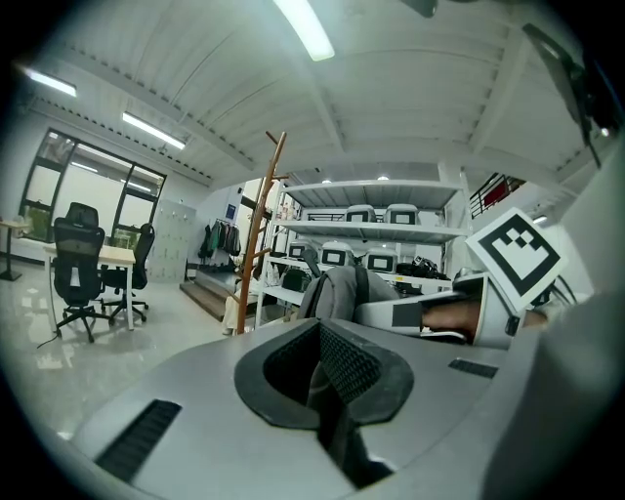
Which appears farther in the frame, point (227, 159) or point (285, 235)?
point (285, 235)

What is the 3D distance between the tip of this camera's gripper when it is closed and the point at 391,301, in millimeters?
68

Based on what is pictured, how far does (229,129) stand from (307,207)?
1.841 metres

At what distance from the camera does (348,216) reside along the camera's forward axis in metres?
1.456

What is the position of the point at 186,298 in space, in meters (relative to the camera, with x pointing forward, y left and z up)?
(2.059, 2.267, -0.877)

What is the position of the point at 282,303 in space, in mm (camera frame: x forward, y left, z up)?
(1995, 442, -770)

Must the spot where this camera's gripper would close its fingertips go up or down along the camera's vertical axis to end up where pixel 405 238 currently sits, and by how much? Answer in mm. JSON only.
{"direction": "up", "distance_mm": 161}

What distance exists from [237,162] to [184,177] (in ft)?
6.369

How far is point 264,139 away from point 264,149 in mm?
282

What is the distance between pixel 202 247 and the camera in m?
3.435

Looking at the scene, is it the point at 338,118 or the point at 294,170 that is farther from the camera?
the point at 294,170

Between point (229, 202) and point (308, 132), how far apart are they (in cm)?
353.9

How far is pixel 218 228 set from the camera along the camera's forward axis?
360.2 cm

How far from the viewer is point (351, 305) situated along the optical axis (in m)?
0.157

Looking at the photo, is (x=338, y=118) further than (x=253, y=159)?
No

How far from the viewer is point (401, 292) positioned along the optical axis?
486.5cm

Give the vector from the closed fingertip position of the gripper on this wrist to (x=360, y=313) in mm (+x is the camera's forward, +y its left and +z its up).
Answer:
(42, -44, -19)

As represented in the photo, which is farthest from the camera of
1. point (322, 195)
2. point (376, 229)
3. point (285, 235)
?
point (285, 235)

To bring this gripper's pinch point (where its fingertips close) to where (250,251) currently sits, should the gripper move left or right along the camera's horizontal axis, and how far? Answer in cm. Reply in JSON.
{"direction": "left", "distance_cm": 27.5}

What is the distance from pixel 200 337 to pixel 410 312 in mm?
1982

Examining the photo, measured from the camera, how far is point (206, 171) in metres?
3.096

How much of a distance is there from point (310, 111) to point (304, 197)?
3.749 ft

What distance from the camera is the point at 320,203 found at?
197.2 cm

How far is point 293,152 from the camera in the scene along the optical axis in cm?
232.7

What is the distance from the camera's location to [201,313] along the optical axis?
5.721 feet

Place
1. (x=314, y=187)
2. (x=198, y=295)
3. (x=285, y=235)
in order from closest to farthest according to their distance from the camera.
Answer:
1. (x=314, y=187)
2. (x=198, y=295)
3. (x=285, y=235)

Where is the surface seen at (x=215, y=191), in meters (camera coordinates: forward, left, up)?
(3.725, 2.911, 1.694)
